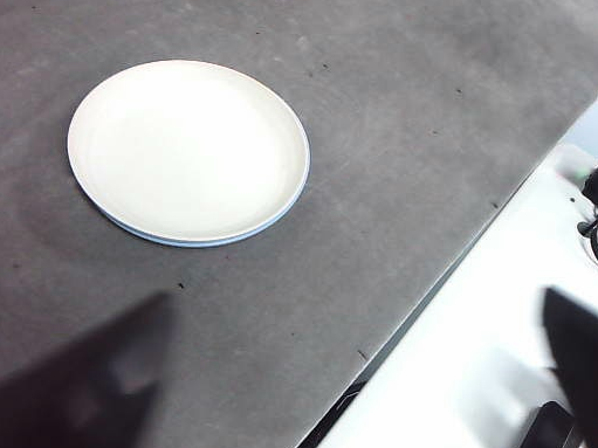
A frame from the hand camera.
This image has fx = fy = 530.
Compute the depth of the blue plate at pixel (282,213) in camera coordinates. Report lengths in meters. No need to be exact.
About 0.48 meters.
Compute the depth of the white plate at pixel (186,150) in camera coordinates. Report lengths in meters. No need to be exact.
About 0.50 meters.
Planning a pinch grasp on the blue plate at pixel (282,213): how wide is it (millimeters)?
About 211 millimeters.
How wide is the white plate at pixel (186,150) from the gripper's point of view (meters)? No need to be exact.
About 0.21 meters.
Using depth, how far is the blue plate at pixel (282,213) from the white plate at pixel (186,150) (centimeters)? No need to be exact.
About 11 centimeters.
